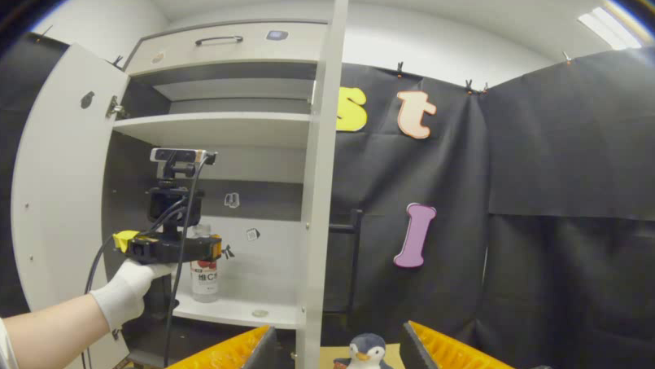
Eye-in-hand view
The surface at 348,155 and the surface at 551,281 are 1.03 metres apart.
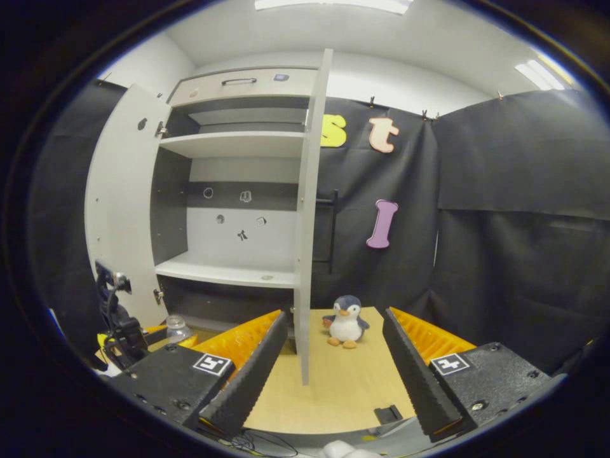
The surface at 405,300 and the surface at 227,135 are 1.35 metres apart.
